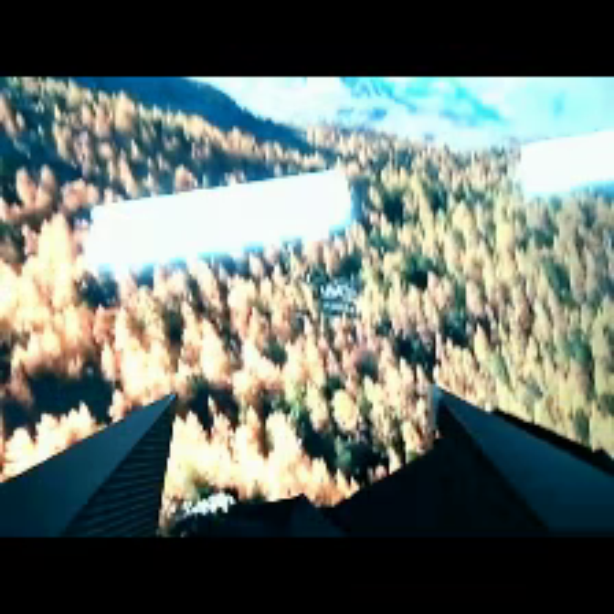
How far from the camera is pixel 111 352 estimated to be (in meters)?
0.544

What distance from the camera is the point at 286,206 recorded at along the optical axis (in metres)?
0.621

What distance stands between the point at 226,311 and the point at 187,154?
149 mm

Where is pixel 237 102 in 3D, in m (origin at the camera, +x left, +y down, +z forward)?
(0.046, -0.205, 0.629)

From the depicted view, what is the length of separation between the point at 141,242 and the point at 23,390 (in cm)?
15.6

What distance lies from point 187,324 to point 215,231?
0.090 metres

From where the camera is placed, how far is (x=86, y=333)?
0.541 meters

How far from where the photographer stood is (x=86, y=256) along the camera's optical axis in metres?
0.554

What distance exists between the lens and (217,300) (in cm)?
58.2

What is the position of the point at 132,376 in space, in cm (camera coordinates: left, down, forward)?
(12.6, 4.9, 54.5)

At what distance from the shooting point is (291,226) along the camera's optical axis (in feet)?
2.033

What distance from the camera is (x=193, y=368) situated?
563 millimetres

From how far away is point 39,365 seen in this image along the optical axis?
52.4cm

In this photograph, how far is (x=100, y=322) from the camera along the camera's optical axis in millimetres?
546

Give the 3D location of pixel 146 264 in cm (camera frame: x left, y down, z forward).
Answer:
(12.0, -4.6, 56.8)

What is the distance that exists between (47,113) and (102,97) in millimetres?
51

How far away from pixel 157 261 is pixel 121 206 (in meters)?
0.057

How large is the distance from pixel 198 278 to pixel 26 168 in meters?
0.170
